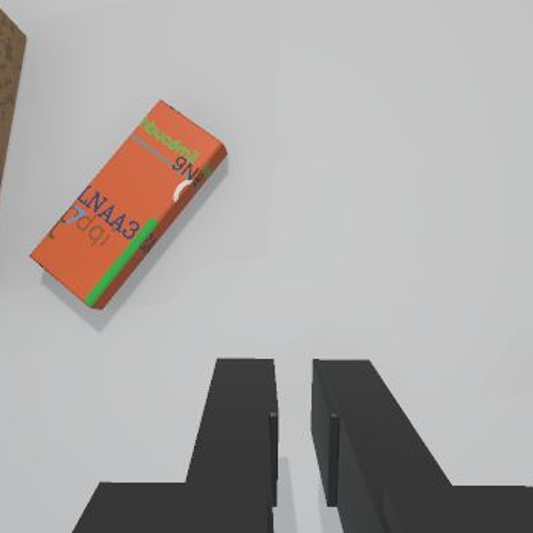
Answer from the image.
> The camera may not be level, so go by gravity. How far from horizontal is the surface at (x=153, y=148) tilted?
0 deg
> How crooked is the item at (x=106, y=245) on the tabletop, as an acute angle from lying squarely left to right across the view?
52 deg
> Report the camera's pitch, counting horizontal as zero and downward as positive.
79 deg
